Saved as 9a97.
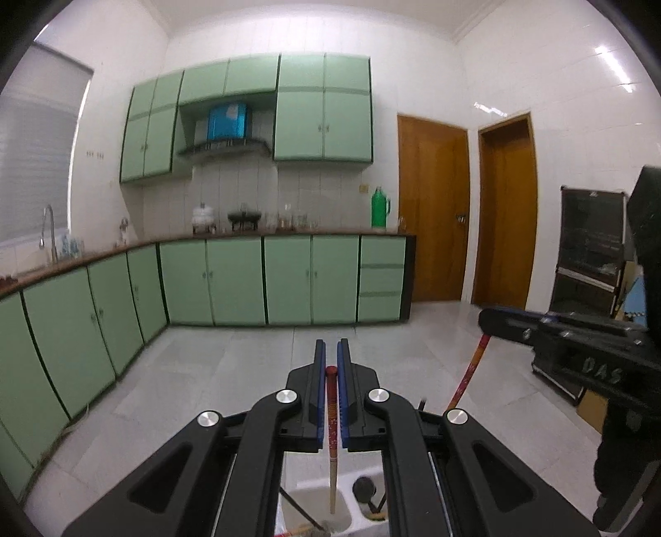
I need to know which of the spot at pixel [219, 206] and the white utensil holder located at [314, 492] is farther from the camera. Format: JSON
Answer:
{"result": "spot at pixel [219, 206]"}
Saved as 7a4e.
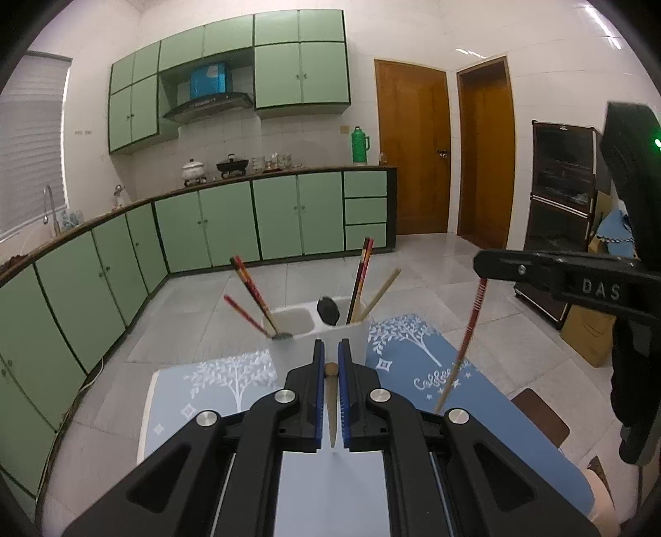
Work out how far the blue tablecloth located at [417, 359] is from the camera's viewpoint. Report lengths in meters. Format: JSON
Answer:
{"result_m": 0.42}
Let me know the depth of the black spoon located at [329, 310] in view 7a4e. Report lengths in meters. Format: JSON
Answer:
{"result_m": 0.39}
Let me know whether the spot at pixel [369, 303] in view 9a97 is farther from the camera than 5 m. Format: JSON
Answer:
{"result": false}
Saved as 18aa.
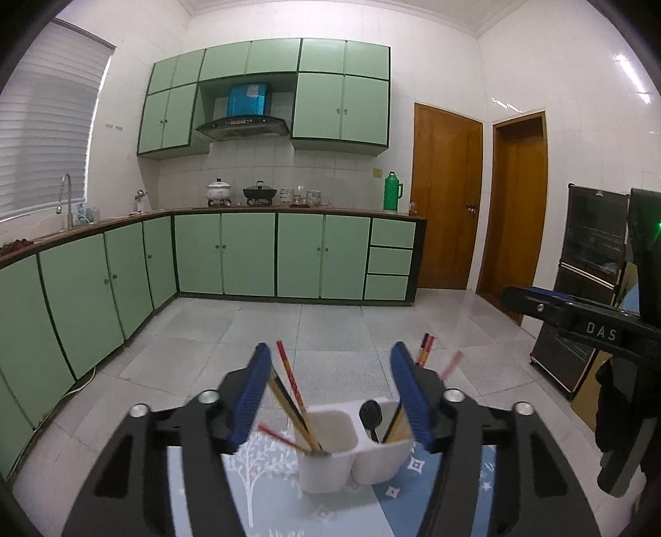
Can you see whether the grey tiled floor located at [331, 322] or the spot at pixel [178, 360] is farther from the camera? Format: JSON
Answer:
{"result": "grey tiled floor located at [331, 322]"}
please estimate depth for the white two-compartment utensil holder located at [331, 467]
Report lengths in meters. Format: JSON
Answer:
{"result_m": 0.23}
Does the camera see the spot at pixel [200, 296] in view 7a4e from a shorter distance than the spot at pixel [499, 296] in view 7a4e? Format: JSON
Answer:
{"result": false}
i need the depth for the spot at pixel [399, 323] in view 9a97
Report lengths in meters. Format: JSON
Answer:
{"result_m": 2.19}
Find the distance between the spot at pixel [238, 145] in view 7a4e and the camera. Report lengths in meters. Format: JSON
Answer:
{"result_m": 2.15}
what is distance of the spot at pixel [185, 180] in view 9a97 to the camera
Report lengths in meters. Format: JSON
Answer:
{"result_m": 2.13}
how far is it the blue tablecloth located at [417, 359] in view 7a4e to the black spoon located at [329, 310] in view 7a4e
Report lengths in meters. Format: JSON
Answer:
{"result_m": 0.19}
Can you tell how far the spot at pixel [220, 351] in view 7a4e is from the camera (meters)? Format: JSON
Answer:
{"result_m": 1.21}
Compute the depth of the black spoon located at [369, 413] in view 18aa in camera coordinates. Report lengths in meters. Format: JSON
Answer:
{"result_m": 0.29}
